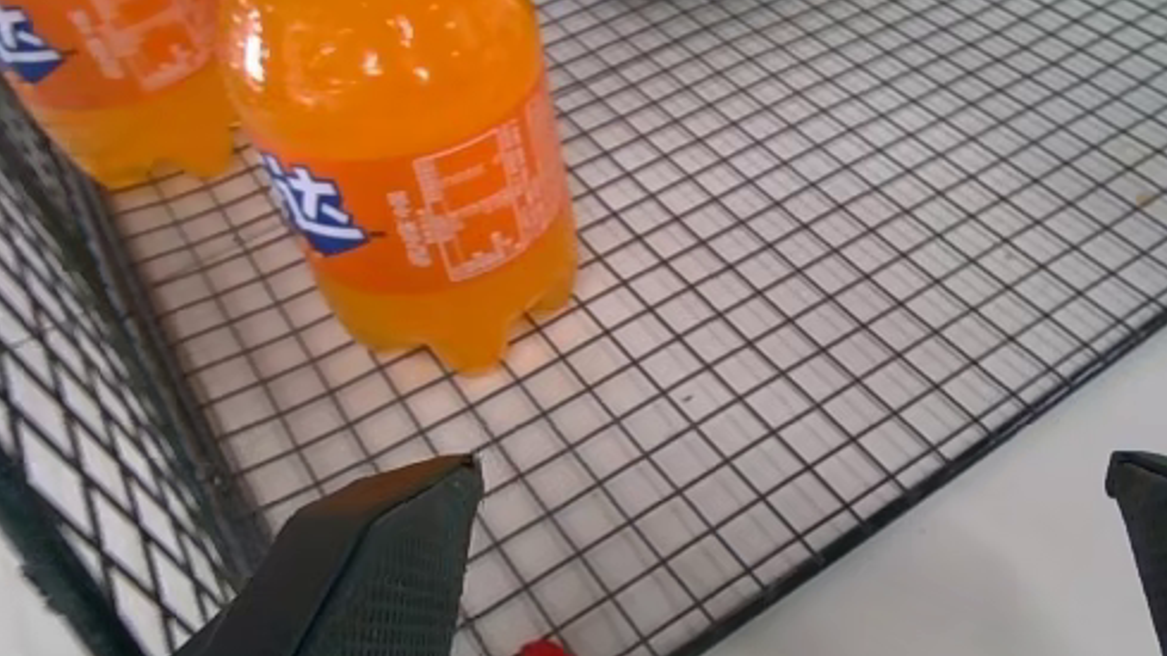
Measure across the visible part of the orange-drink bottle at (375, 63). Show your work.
True span ~ 6.0 cm
Endpoints: (241, 117), (527, 3)
Span in the image = sqrt((527 - 241)**2 + (117 - 3)**2) = 308 px
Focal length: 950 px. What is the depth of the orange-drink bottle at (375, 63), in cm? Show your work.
Distance from the camera = focal length * true span / span in the image = 950 * 6.0 / 308 = 18.5 cm
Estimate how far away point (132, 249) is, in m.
0.266
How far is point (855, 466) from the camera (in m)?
0.210
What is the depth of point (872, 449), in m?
0.212
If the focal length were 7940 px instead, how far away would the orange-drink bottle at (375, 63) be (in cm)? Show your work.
Distance from the camera = focal length * true span / span in the image = 7940 * 6.0 / 308 = 154.7 cm
